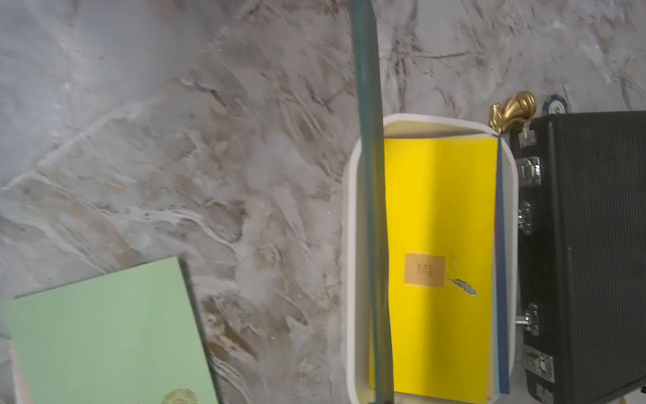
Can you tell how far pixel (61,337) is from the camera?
Roughly 11.3 inches.
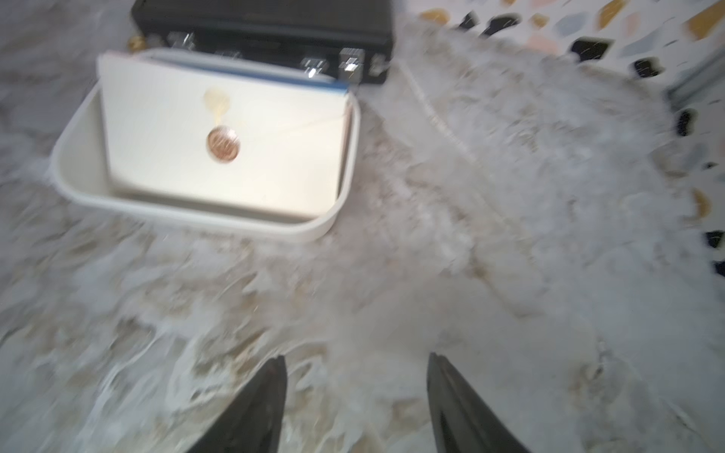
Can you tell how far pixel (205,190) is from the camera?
Roughly 9.9 inches.
